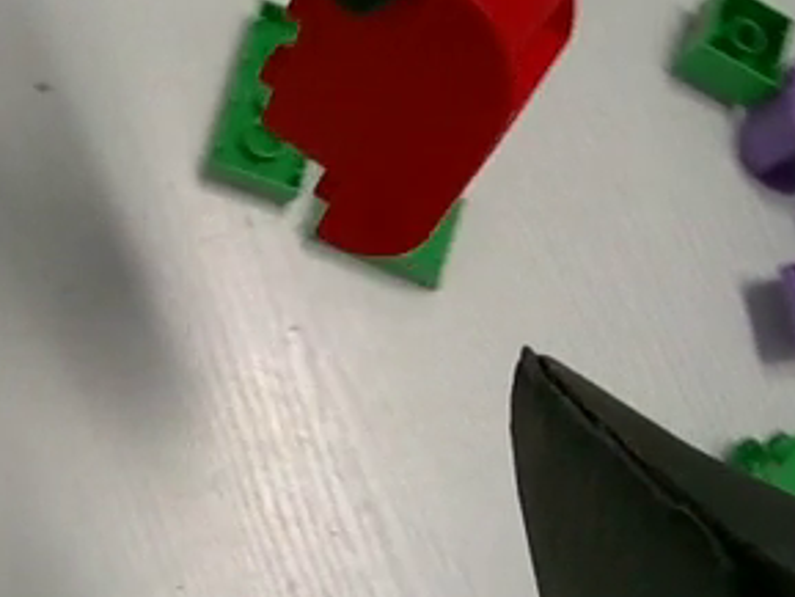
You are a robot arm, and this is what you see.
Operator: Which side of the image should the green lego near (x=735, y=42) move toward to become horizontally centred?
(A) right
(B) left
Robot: B
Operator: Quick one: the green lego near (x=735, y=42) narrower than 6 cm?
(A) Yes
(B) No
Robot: A
